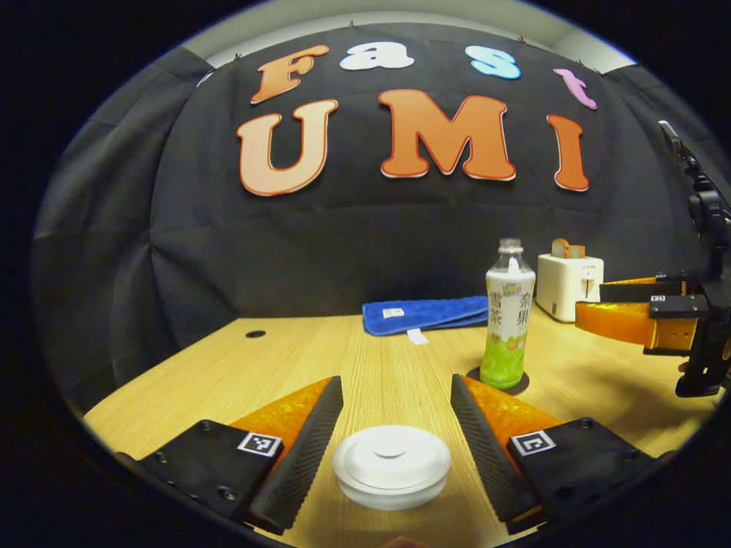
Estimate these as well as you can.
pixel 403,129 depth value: 53 centimetres
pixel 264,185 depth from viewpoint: 60 centimetres
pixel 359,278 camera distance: 66 centimetres
